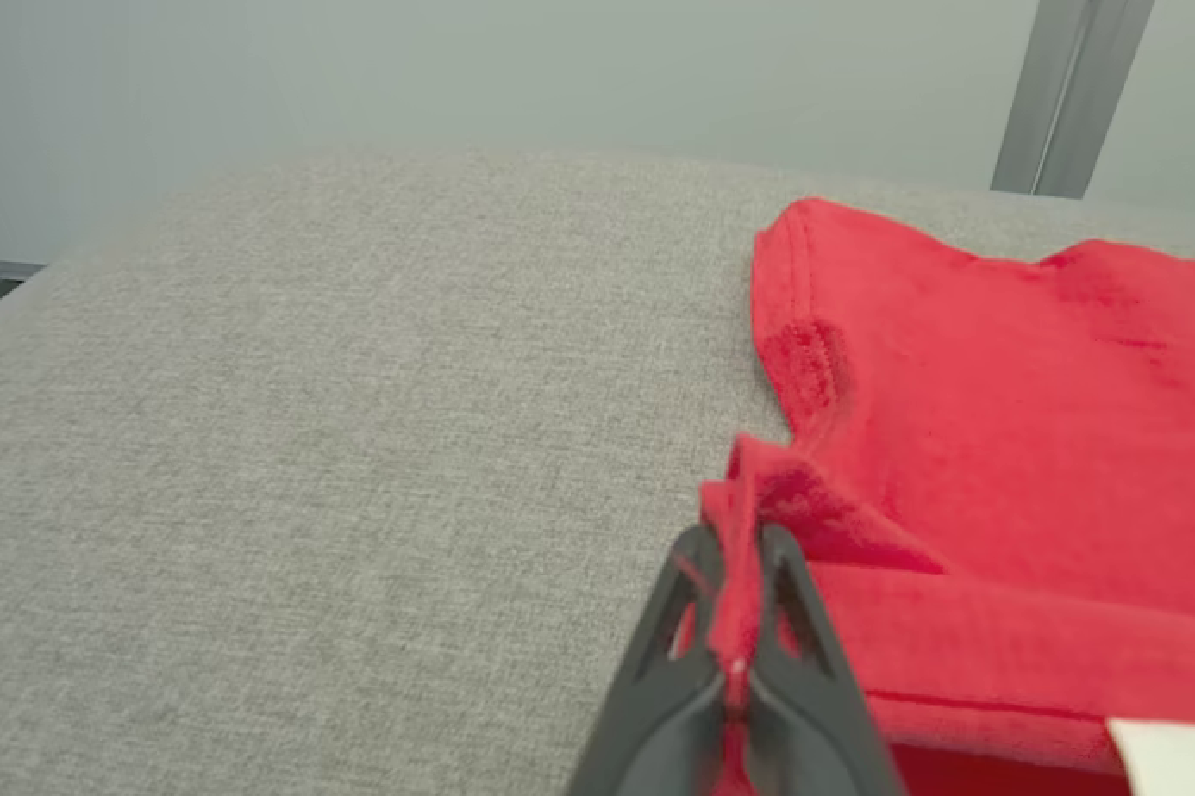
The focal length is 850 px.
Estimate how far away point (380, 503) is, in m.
0.196
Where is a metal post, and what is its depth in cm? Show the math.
Pixel: (1088, 50)
Endpoints: (1032, 33), (1130, 65)
Apparent size = sqrt((1130 - 1032)^2 + (65 - 33)^2) = 103 px
Actual size ≈ 7.3 cm
Depth = focal length * actual size / apparent size = 850 * 7.3 / 103 = 60.2 cm
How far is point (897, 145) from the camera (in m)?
0.643
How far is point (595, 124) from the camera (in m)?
0.664
